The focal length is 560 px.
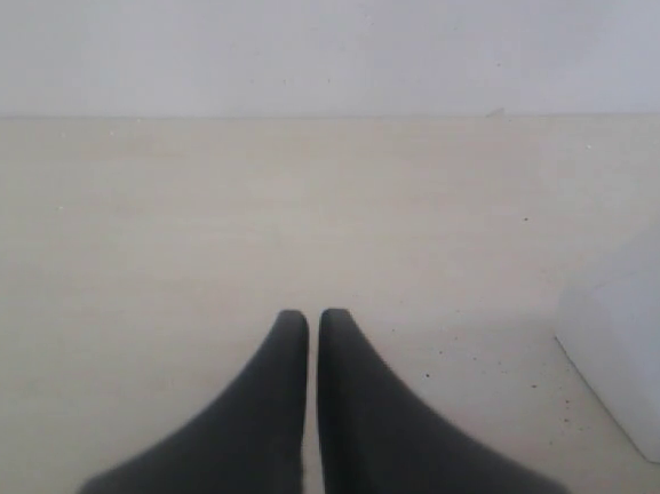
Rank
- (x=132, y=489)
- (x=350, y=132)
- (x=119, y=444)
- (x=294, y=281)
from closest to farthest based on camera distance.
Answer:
(x=132, y=489)
(x=119, y=444)
(x=294, y=281)
(x=350, y=132)

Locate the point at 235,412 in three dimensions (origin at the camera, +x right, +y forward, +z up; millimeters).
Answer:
(-13, 76, -22)

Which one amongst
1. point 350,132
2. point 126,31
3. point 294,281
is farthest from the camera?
point 350,132

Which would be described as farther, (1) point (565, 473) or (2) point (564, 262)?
(2) point (564, 262)

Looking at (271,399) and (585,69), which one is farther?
(585,69)

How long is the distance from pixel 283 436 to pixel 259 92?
624 mm

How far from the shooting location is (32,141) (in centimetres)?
59.0

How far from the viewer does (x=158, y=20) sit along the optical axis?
1.908 ft

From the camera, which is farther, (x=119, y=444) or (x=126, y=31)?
(x=126, y=31)

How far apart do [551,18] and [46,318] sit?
623 millimetres

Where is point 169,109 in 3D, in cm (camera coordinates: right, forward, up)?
(-18.6, 64.6, 16.0)

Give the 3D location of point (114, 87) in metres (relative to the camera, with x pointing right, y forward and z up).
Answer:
(-0.239, 0.618, 0.178)

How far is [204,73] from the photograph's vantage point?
0.627 metres

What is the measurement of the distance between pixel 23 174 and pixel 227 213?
20.6 cm

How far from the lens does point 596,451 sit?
328 mm

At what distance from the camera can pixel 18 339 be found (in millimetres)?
365

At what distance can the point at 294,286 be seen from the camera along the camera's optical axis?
42.7 centimetres

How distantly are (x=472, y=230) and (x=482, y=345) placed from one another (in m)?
0.147

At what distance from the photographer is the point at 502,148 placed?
659 mm

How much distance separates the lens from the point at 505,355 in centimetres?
38.5

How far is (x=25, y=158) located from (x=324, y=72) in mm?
333

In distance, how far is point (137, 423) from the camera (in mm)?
320

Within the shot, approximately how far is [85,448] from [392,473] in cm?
29.4
